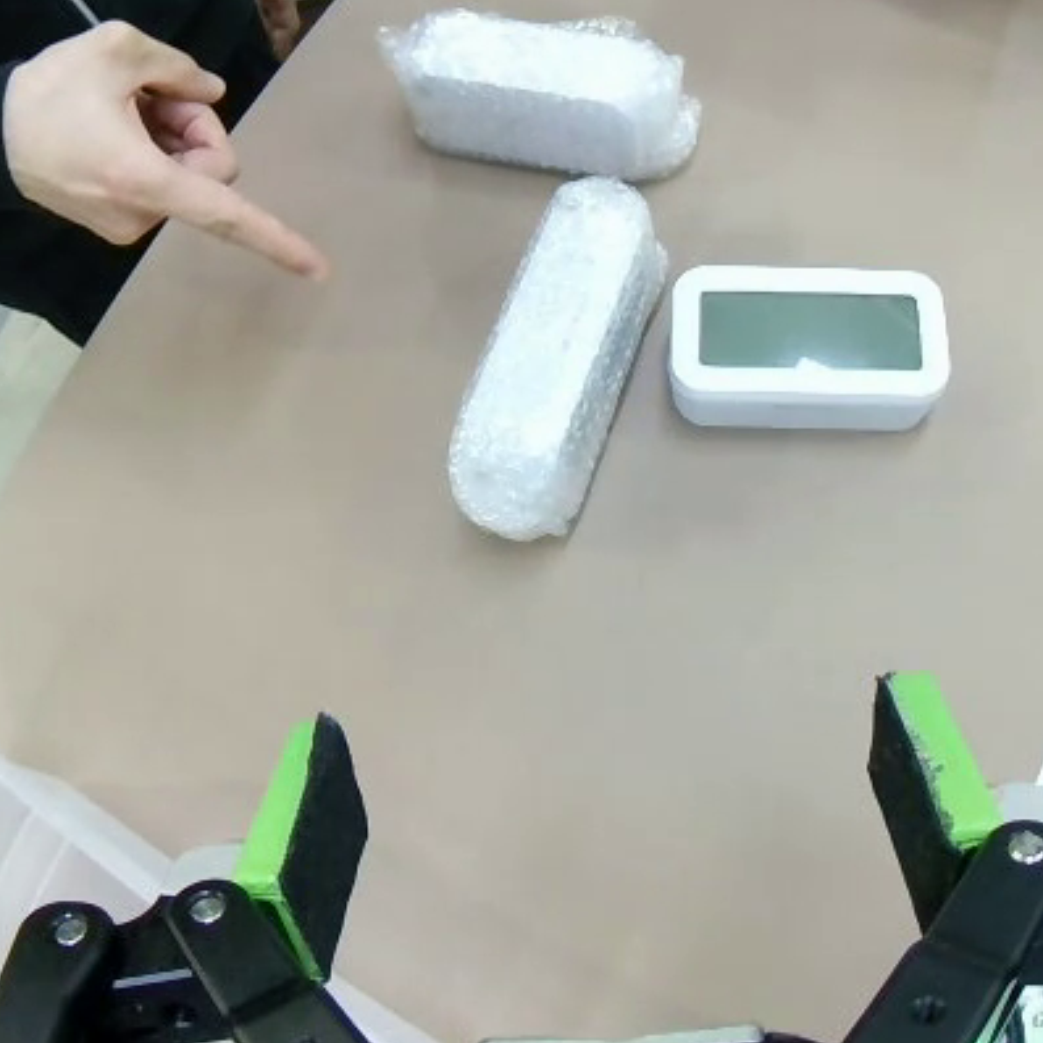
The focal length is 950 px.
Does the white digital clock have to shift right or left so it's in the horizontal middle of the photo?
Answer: Left.
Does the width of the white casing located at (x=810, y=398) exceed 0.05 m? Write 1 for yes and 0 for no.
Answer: 1
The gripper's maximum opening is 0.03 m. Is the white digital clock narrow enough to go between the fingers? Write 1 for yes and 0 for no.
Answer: 0
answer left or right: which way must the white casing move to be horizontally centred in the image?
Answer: Left.
